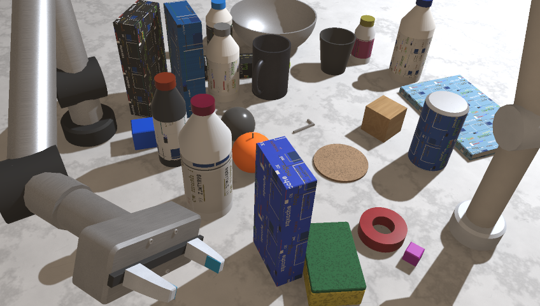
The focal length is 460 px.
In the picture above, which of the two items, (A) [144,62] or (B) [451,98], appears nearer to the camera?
(B) [451,98]

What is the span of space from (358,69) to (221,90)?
0.320 meters

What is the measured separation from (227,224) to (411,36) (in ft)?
1.739

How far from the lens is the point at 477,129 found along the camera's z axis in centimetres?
83.2

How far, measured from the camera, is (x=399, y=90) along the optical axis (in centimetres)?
93.3

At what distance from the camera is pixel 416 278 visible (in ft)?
1.984

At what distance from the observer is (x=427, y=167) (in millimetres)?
751

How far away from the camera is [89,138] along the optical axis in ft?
2.478

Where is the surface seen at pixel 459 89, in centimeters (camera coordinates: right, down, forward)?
(38.6, -12.9, 92.8)

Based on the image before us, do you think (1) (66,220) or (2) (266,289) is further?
(2) (266,289)

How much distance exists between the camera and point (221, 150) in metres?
0.585

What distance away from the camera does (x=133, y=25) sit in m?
0.716

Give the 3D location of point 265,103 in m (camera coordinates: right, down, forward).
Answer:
(-0.009, -0.096, 0.886)

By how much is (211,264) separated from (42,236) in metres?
0.322

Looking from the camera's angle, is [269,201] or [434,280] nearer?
[269,201]

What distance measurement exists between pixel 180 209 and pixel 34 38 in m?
0.288

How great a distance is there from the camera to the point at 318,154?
775 mm

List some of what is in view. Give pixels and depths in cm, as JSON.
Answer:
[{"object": "bottle", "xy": [168, 118], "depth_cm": 67.7}, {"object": "box", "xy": [141, 53], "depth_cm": 74.9}, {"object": "bowl", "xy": [273, 20], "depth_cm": 110.1}]
